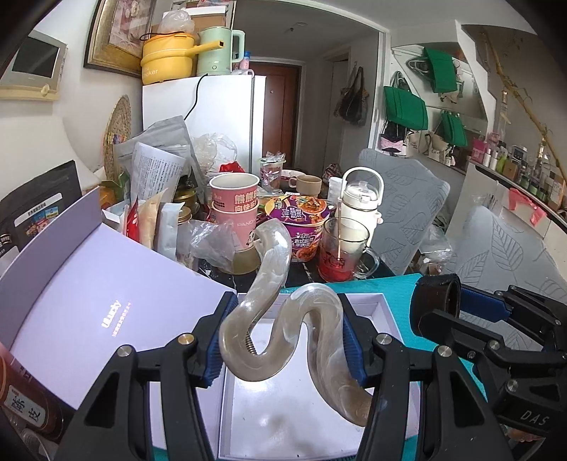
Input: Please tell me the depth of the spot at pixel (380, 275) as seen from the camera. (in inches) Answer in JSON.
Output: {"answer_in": 17.3}
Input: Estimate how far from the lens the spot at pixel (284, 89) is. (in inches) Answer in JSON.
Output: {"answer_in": 121.2}
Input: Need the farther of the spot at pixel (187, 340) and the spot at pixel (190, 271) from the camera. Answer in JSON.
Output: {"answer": "spot at pixel (190, 271)"}
